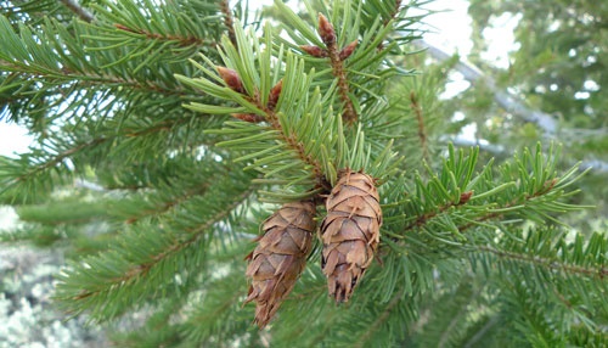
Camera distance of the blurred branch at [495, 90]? About 881 mm.
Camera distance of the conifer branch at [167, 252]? About 402 mm.
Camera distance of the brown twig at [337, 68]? About 300 mm.
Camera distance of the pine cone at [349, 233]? About 253 mm.
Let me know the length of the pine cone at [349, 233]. About 53 mm.
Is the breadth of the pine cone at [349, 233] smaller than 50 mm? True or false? True.
